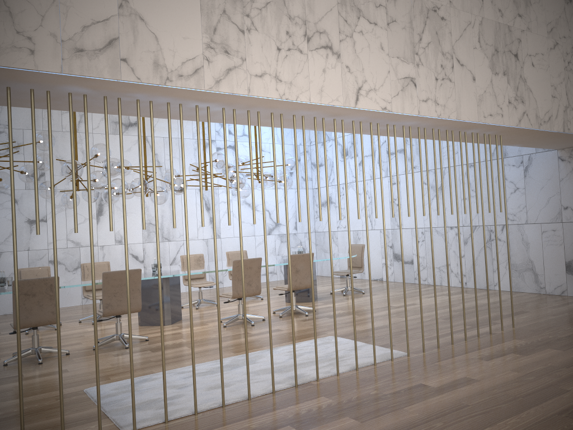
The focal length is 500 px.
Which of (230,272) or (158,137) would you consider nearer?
(230,272)

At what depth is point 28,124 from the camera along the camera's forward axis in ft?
33.8

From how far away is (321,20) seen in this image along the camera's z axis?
4.44 m

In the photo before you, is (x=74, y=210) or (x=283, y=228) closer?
(x=74, y=210)

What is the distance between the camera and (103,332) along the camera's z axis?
24.6 ft

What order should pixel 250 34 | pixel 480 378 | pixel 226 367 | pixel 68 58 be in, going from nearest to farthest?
pixel 68 58 < pixel 250 34 < pixel 480 378 < pixel 226 367

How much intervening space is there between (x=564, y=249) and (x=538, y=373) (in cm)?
480

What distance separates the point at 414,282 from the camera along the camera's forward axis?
11244 mm

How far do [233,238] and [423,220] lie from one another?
4.79 metres

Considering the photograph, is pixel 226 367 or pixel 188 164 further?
pixel 188 164

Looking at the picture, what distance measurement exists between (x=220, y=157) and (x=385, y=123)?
10.9 ft

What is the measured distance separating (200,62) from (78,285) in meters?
3.94

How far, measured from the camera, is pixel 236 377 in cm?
475

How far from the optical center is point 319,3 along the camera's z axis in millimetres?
4440

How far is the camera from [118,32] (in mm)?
3428

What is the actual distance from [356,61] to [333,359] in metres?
3.00

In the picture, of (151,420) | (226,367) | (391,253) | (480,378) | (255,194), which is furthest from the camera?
(255,194)

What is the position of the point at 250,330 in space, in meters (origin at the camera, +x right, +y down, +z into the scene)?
(-0.50, 1.63, 7.05)

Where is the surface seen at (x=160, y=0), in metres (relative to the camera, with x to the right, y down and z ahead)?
(-0.91, -1.56, 3.61)

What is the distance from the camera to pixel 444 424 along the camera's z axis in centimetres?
345

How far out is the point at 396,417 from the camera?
360 centimetres

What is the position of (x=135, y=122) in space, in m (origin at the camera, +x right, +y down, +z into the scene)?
(-3.51, -2.15, 11.55)

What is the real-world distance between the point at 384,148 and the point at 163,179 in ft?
18.8
